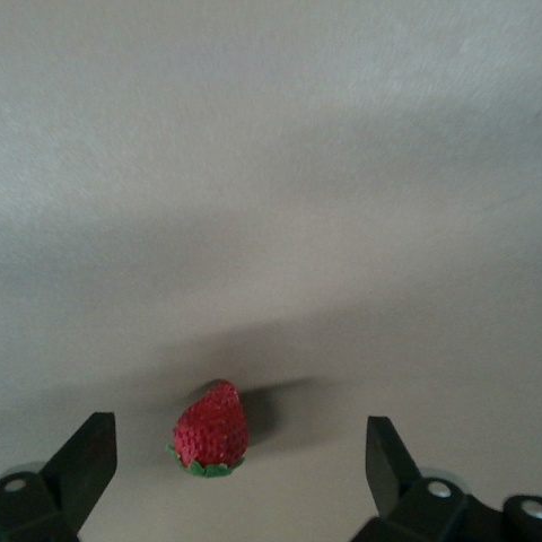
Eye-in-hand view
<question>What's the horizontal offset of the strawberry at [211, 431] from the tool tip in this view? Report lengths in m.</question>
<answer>left 0.012 metres</answer>
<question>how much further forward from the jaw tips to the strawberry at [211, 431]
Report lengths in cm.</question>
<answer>0.7 centimetres</answer>
